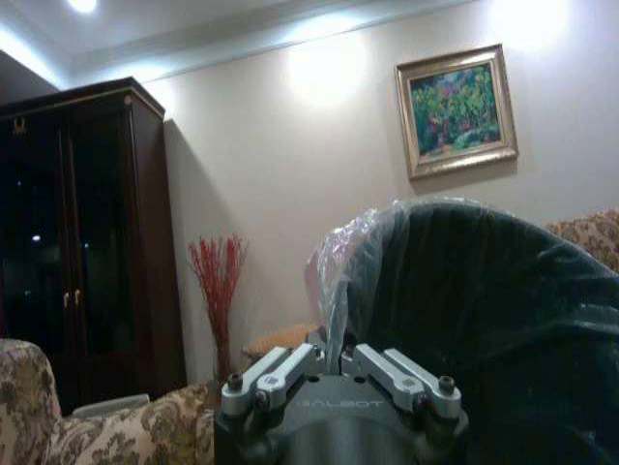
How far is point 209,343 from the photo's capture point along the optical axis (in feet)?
7.371

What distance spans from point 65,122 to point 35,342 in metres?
1.032

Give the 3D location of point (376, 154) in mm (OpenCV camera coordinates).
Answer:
(457, -437, 2288)

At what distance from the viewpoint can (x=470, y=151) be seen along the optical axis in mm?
2262

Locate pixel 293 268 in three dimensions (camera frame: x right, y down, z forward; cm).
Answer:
(-14.8, 18.5, 226.0)

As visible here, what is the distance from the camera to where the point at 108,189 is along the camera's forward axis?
1944mm

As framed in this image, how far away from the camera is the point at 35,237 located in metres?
1.957

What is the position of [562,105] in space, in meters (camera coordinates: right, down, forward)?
(1.793, -0.698, 2.244)

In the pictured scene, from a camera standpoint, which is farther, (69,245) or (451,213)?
(69,245)

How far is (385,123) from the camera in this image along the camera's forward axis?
2299 millimetres

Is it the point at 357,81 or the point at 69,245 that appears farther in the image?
the point at 357,81

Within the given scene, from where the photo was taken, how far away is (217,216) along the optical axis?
2.325 meters

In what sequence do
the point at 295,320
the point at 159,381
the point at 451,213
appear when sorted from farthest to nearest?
the point at 295,320 > the point at 159,381 > the point at 451,213

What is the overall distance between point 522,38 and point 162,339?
9.792 feet

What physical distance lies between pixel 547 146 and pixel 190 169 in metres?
2.622

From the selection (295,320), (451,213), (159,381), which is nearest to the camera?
(451,213)

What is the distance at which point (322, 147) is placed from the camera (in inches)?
91.10

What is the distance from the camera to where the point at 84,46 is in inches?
92.61

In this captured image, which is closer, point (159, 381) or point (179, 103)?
point (159, 381)

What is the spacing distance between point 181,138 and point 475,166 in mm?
2188

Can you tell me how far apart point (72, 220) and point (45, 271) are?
0.289m

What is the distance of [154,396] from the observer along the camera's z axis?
5.965 ft

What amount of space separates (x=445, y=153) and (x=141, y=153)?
6.849 feet
